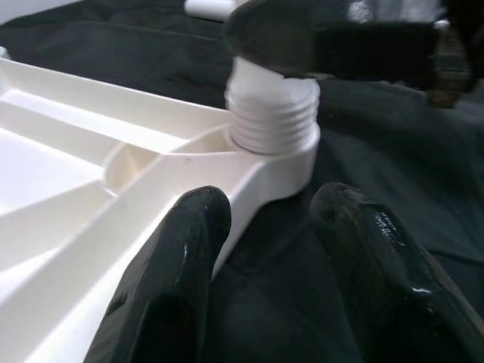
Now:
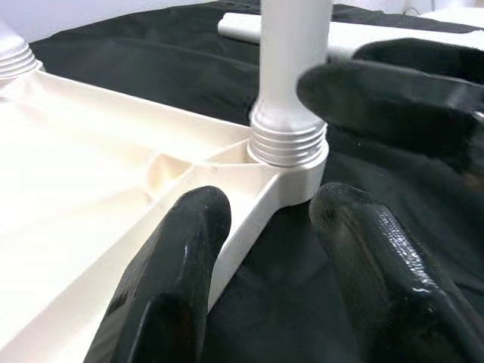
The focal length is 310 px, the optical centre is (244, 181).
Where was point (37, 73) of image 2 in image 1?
[0, 61]
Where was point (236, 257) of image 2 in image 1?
hidden
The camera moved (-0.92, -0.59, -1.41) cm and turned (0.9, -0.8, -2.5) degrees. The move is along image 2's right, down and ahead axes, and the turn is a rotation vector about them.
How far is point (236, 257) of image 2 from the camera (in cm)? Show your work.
In image 1: hidden, so can't triangulate
Depth by eye ≈ 16.2 cm
